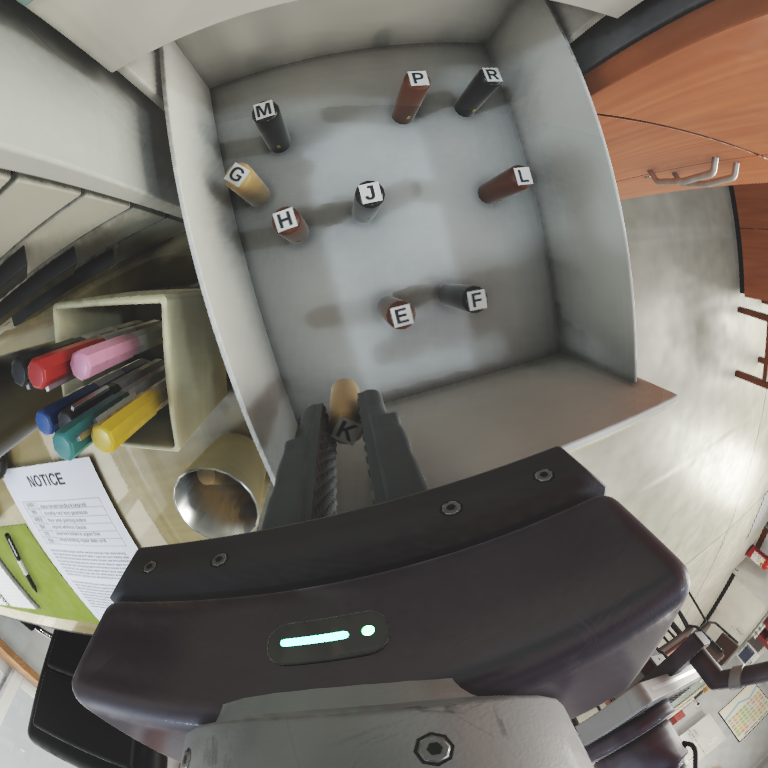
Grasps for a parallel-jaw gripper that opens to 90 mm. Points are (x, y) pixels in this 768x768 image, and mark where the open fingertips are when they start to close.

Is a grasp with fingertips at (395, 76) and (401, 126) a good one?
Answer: Yes

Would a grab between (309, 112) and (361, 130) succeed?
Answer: No

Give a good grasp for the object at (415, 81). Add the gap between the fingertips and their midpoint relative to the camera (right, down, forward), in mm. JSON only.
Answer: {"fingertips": [[382, 91], [434, 110]], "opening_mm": 39, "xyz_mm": [17, -198, 192]}

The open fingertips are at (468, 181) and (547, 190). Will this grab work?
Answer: No

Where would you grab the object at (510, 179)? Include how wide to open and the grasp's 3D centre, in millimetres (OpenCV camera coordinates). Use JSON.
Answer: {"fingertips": [[488, 162], [515, 209]], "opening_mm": 40, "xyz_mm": [85, -142, 218]}

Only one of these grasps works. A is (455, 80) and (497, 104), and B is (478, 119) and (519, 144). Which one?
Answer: A

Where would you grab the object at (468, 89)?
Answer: [[453, 78], [497, 109]]

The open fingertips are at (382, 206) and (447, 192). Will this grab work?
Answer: No

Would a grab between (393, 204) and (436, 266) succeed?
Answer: No

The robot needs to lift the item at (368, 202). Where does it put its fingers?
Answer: [[337, 195], [394, 213]]

